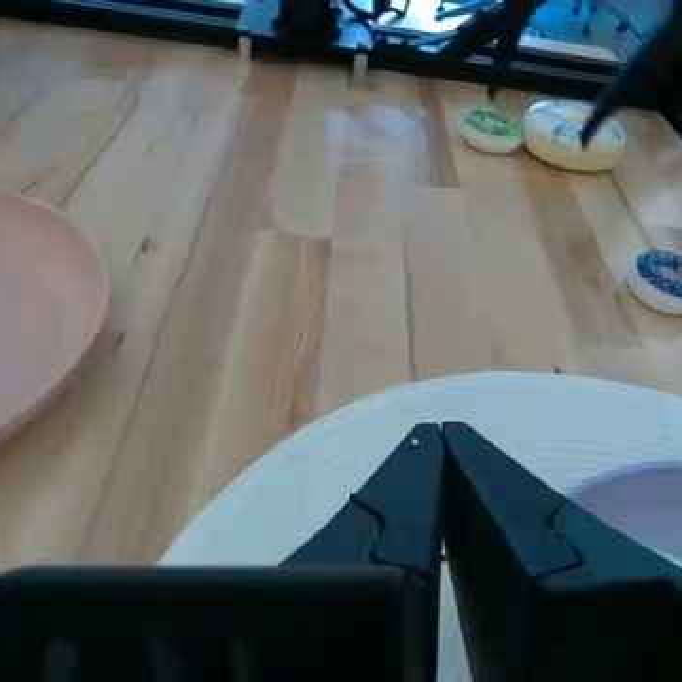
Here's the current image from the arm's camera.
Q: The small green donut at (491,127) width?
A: 5.1 cm
